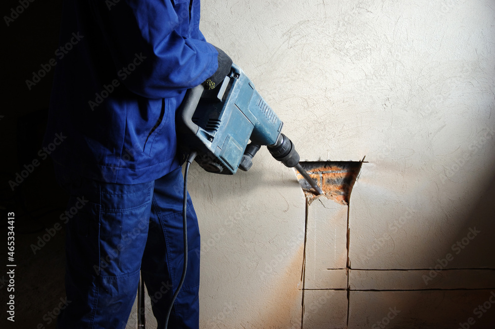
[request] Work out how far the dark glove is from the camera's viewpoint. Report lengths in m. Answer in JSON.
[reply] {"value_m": 1.50}
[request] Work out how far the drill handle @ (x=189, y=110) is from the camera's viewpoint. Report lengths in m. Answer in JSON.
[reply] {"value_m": 1.47}
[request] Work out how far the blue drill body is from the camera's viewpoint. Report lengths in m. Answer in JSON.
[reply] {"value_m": 1.52}
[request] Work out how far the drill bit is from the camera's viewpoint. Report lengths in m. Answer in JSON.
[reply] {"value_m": 1.91}
